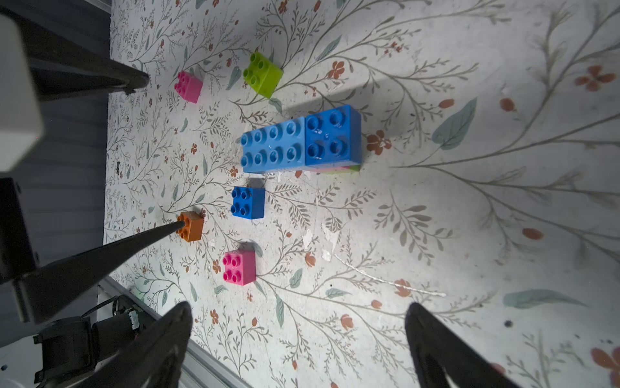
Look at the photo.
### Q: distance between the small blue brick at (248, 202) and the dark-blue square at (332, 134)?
0.133 m

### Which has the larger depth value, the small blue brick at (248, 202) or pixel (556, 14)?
The small blue brick at (248, 202)

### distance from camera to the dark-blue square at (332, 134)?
0.135 m

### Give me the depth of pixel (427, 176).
0.154 m

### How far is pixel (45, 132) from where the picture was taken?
0.534 m

